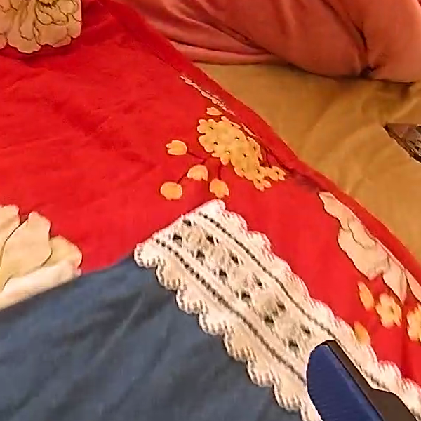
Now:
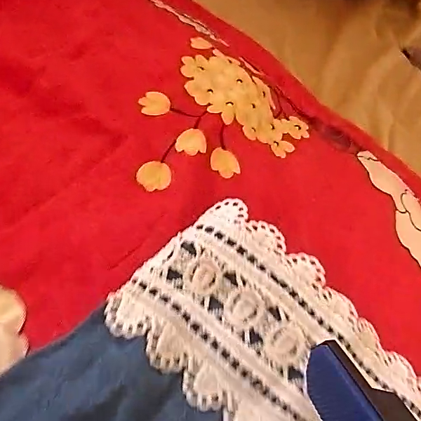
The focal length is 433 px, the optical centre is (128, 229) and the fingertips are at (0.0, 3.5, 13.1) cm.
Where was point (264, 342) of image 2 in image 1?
[227, 276]
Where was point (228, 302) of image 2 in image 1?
[208, 253]
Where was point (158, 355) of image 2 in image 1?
[163, 278]
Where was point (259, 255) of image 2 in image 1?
[229, 229]
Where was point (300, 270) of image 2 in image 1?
[255, 241]
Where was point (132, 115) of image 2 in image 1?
[161, 153]
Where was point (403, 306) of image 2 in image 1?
[335, 283]
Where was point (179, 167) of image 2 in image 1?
[188, 187]
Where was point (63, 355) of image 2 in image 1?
[104, 275]
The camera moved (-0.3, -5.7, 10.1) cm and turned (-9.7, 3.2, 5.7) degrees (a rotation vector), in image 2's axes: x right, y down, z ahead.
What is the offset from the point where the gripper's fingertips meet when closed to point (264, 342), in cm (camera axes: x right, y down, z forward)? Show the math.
Same point in image 1: (227, 276)
Lens distortion: significant, but it mostly cancels in the depth
With the camera's turn undone = (227, 276) rotated by (9.7, -3.2, -5.7) degrees = (202, 194)
Disparity in y = 194 − 342 = -148 px
Pixels from centre = 194 − 229 = -35 px
Depth = (focal length × move down − pixels from centre × move ahead) ÷ disparity = (433 × (-5.7) − (-35) × 10.1) ÷ (-148) = (-2468.1 − (-353.5)) ÷ (-148) = -2114.6 ÷ (-148) = 14.3 cm
Right of the camera ≈ 4.8 cm
Down from the camera ≈ 3.9 cm
From the fingertips = (right, down, depth) − fingertips = (4.8, 3.9, 14.3) − (0.0, 3.5, 13.1) = (4.8, 0.4, 1.2) cm
If I closed now, would that point be between the fingertips? maybe
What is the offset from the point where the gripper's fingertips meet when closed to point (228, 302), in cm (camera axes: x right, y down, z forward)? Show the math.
Same point in image 1: (208, 253)
Lens distortion: small
With the camera's turn undone = (208, 253) rotated by (9.7, -3.2, -5.7) degrees = (182, 173)
Disparity in y = 173 − 302 = -129 px
Pixels from centre = 173 − 229 = -56 px
Depth = (focal length × move down − pixels from centre × move ahead) ÷ disparity = (433 × (-5.7) − (-56) × 10.1) ÷ (-129) = (-2468.1 − (-565.6)) ÷ (-129) = -1902.5 ÷ (-129) = 14.7 cm
Right of the camera = (x − centre x) × depth ÷ focal length = (228 − 128) × 14.7 ÷ 433 = 3.4 cm
Down from the camera = (y − centre y) × depth ÷ focal length = (302 − 229) × 14.7 ÷ 433 = 2.5 cm
From the fingertips = (right, down, depth) − fingertips = (3.4, 2.5, 14.7) − (0.0, 3.5, 13.1) = (3.4, -1.0, 1.6) cm
If I closed now, would that point be between the fingertips? no
